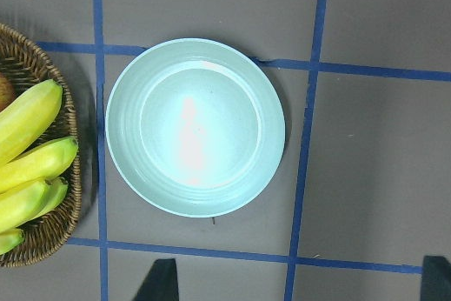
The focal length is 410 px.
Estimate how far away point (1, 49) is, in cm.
43.5
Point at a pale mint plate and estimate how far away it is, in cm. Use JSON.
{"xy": [195, 130], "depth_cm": 46.1}
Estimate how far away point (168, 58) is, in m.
0.43
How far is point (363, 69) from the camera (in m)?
0.45
